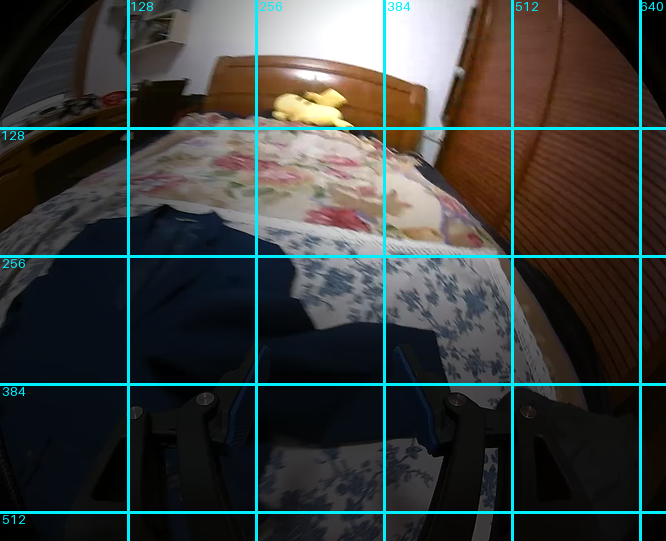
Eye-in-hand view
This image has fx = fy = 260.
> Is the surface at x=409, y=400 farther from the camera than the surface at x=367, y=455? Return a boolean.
False
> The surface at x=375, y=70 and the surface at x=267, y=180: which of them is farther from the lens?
surface at x=375, y=70
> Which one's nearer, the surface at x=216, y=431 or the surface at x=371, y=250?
surface at x=216, y=431
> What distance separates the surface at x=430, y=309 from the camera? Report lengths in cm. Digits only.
34.3
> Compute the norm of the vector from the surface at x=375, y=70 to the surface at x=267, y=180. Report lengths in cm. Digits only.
123.7
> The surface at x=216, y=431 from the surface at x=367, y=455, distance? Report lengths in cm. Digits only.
17.9
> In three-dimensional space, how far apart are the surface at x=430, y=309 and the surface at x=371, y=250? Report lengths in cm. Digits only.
14.6
